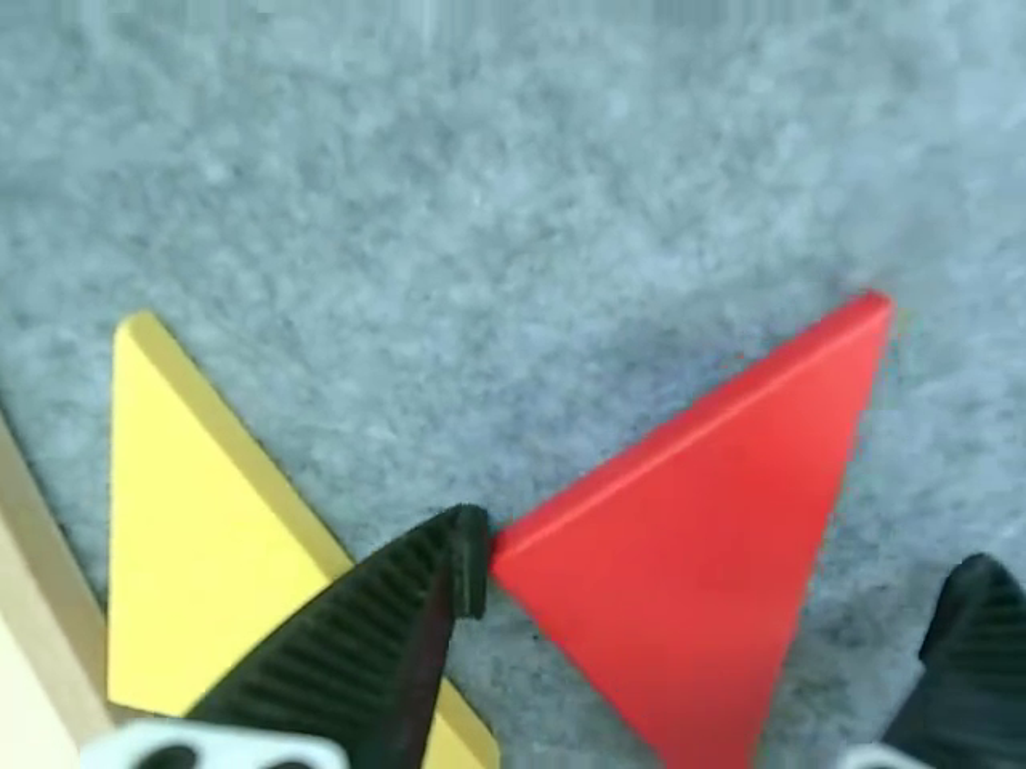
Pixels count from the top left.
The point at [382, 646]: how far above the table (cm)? roughly 3.0 centimeters
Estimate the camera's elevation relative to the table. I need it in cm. roughly 9.9 centimeters
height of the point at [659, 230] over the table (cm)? roughly 0.0 centimeters
